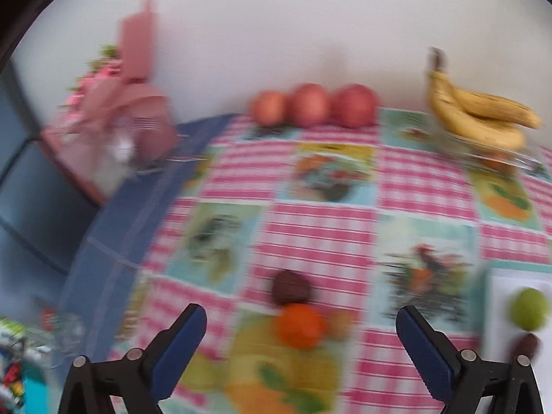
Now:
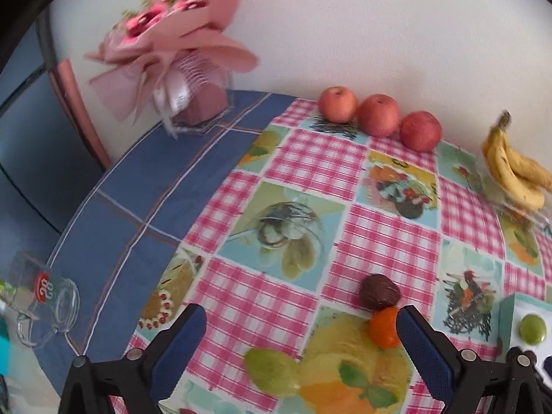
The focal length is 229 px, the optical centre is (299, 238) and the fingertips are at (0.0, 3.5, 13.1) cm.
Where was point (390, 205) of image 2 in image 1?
[316, 193]
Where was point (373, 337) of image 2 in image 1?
[286, 336]
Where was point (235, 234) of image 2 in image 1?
[175, 254]
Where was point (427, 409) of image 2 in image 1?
out of view
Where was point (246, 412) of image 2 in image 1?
[186, 409]
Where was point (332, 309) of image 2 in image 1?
[248, 310]
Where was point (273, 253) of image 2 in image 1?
[202, 265]
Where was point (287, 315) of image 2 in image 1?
[211, 319]
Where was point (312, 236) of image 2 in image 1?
[235, 243]
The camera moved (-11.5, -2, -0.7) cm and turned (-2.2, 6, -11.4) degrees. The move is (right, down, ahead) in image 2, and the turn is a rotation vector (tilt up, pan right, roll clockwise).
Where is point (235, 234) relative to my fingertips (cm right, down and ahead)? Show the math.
In image 1: (175, 254)
Lens distortion: too large to triangulate
Depth by eye ≈ 25.5 cm
Right of the camera ≈ -7.3 cm
Down from the camera ≈ -0.4 cm
From the fingertips = (right, down, depth) - fingertips = (-7.3, -0.4, 25.5) - (0.0, 3.5, 13.1) = (-7.3, -3.9, 12.4) cm
If I closed now, would that point be between the fingertips? no
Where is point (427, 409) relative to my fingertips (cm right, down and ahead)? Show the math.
In image 1: out of view, so can't triangulate
Depth by eye ≈ 15.6 cm
Right of the camera ≈ 13.0 cm
Down from the camera ≈ 17.4 cm
From the fingertips = (right, down, depth) - fingertips = (13.0, 17.4, 15.6) - (0.0, 3.5, 13.1) = (13.0, 13.9, 2.5) cm
If I closed now, would that point be between the fingertips? no
